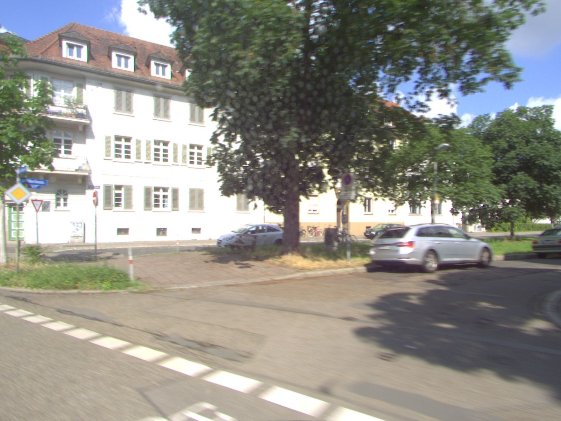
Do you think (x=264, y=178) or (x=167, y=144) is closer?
(x=264, y=178)

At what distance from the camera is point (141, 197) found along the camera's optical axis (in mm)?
25331

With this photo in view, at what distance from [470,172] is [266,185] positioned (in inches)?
437

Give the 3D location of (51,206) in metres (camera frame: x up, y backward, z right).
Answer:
(0.25, -21.23, -13.65)

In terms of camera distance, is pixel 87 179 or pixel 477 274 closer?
pixel 477 274

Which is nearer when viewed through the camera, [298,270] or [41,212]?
[298,270]

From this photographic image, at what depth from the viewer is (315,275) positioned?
10.1m

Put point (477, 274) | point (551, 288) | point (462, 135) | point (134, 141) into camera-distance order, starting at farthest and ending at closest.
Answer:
point (134, 141) > point (462, 135) > point (477, 274) > point (551, 288)

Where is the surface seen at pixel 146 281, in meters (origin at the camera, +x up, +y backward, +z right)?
(-1.74, -8.93, -3.40)

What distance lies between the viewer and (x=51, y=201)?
2122 centimetres

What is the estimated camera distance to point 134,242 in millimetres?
23356

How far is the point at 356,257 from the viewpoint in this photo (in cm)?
1292

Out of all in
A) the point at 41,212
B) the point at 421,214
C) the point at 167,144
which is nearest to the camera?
the point at 41,212

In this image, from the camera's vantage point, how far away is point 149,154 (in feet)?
83.9

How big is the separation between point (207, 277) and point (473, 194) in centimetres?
1385

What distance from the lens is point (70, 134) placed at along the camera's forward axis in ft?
87.0

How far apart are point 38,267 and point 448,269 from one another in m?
12.2

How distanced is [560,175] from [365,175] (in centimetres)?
1712

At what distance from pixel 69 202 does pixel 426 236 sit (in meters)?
22.7

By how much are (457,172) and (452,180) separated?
1416mm

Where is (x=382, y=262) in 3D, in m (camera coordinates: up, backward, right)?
(-1.54, -10.50, 3.17)

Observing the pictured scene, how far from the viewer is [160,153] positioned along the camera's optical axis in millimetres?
30701

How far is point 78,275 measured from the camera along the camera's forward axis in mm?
8345
